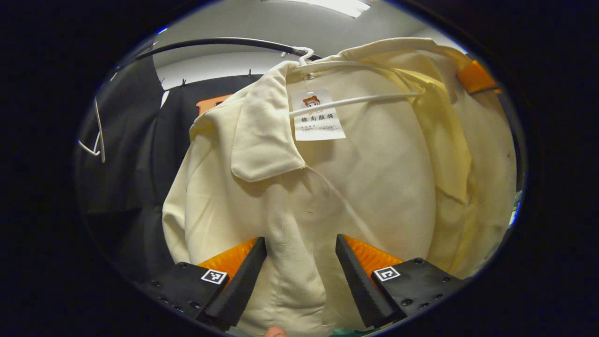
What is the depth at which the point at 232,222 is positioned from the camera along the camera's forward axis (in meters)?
0.13

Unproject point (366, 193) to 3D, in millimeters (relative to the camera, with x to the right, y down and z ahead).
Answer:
(69, 25, 141)

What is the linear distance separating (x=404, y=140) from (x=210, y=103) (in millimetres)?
1018

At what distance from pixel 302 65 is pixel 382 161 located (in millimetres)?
196

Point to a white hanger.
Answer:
[356, 100]

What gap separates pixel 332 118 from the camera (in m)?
0.15

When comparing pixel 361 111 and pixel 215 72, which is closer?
pixel 361 111

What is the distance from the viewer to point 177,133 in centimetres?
66.5

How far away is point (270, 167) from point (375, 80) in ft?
0.65

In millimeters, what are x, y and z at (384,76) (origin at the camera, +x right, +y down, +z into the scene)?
(129, -162, 153)

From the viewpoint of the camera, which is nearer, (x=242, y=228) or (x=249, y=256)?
(x=249, y=256)

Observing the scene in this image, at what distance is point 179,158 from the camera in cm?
66.5

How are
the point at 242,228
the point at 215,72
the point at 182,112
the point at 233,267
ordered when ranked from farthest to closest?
1. the point at 215,72
2. the point at 182,112
3. the point at 242,228
4. the point at 233,267

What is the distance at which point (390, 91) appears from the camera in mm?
149

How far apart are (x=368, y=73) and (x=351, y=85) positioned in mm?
46

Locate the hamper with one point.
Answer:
[349,331]

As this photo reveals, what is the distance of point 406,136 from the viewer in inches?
5.56

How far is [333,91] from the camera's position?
0.17 meters

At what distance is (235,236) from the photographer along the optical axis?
13.1cm
